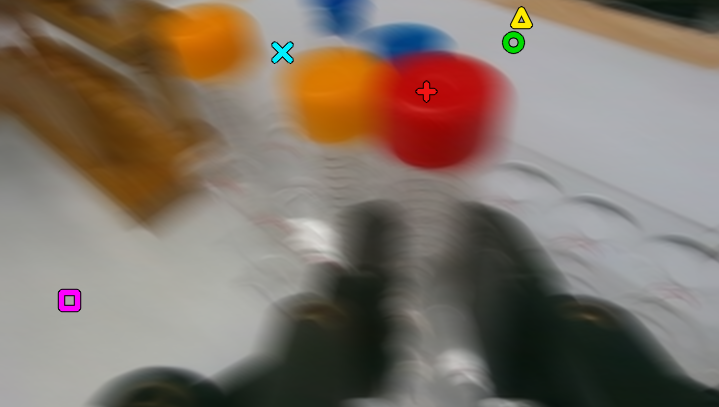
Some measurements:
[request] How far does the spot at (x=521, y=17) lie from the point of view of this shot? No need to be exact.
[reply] 14 inches.
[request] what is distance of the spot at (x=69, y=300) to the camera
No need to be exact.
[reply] 8 inches.
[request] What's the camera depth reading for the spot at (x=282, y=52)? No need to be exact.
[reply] 14 inches.
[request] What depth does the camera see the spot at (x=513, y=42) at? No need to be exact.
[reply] 13 inches.
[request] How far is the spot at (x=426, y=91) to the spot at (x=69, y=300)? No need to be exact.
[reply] 8 inches.
